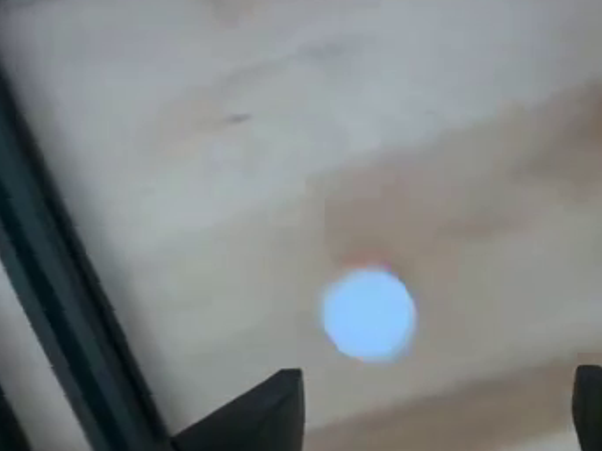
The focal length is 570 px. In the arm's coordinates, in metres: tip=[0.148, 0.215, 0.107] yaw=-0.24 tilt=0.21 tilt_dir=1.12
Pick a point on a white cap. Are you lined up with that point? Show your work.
White cap: at (367, 299)
Going straight down, the gripper lands at: (414, 334)
Offset right in the image ~ -0.014 m
Offset up in the image ~ 0.010 m
Image right, in the arm's axes = (cos(yaw), sin(yaw)) = (cos(-0.24), sin(-0.24)) = (0.971, -0.238)
Image up, in the arm's axes = (-sin(yaw), cos(yaw)) = (0.238, 0.971)
Move = offset right * image right + offset up * image up = -0.014 * (0.971, -0.238) + 0.010 * (0.238, 0.971) = (-0.011, 0.013) m
Target = tip + move = (0.148, 0.215) + (-0.011, 0.013) = (0.137, 0.228) m
Distance to move = sqrt((-0.011)**2 + 0.013**2) = 0.017 m
Lined up (within 0.02 m)? 0.017 < 0.02, so yes
